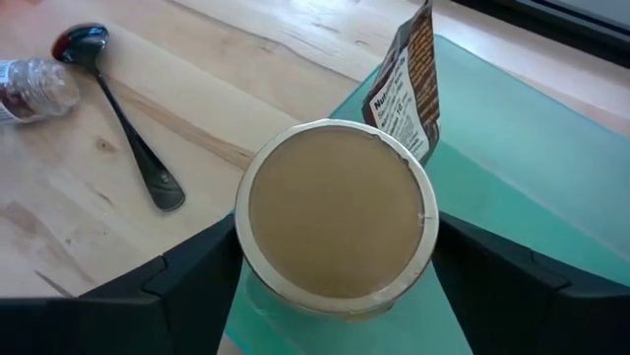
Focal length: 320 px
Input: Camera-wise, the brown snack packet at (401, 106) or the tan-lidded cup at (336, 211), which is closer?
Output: the tan-lidded cup
